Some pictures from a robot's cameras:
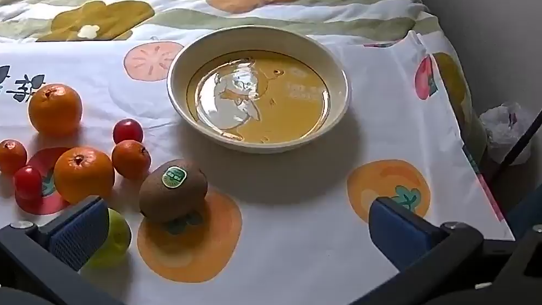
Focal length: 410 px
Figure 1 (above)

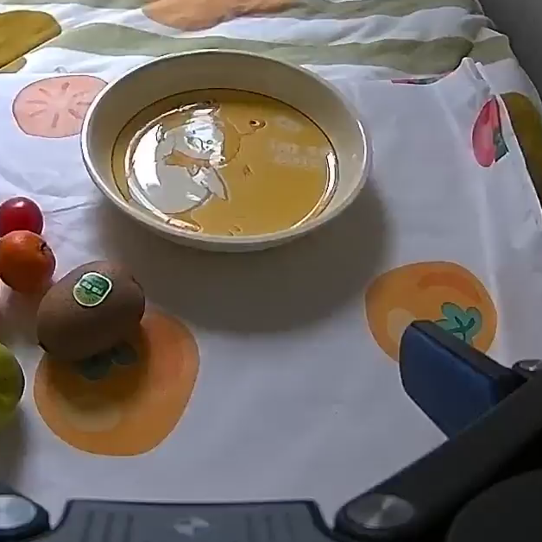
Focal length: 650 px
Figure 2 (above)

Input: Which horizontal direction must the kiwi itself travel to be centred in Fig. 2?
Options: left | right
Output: right
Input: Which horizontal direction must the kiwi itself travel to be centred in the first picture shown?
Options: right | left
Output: right
